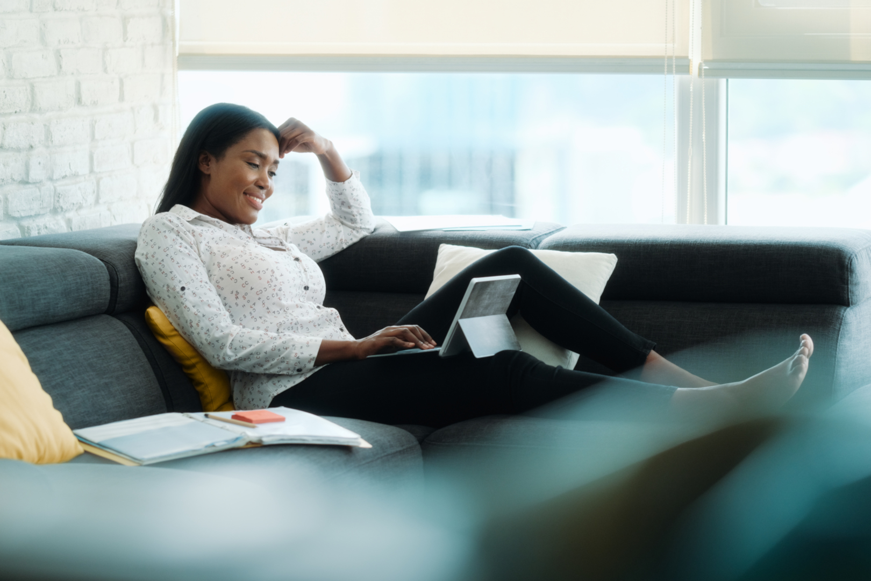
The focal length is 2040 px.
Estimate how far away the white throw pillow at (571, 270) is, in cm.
428.3
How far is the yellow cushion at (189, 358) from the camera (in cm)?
410.5
